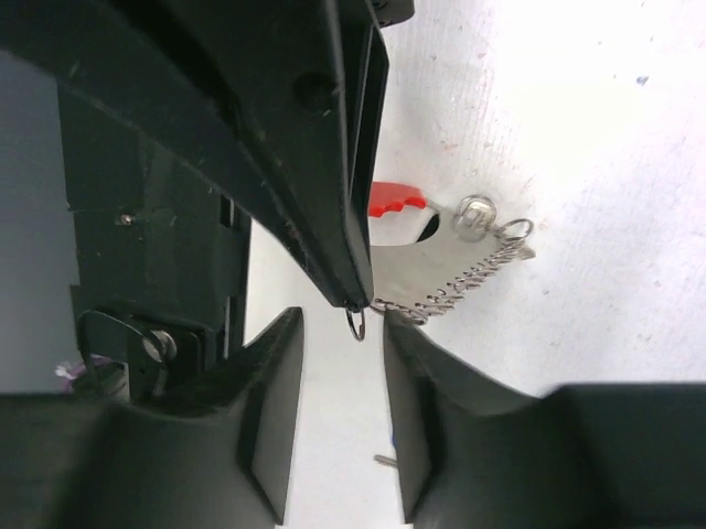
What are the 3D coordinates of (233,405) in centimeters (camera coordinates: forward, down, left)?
(7.1, 2.3, 1.9)

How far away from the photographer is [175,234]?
0.331 m

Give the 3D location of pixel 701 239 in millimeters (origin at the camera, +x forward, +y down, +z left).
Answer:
(252, -14, -205)

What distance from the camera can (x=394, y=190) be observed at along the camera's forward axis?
278 millimetres

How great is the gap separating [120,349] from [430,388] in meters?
0.368

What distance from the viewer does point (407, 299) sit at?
16.3 cm

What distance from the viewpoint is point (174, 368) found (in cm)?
35.9

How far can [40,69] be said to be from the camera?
64 mm

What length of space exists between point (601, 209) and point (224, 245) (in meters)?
0.256

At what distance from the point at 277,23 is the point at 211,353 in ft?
1.091

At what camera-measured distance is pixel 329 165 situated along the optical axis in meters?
0.092

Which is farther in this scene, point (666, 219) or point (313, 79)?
point (666, 219)

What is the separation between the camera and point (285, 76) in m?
0.071

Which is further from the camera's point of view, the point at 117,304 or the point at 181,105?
the point at 117,304

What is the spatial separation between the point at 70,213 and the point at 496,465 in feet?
1.273

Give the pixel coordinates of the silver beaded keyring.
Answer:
(447, 289)

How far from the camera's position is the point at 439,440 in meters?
0.067

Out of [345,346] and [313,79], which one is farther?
[345,346]
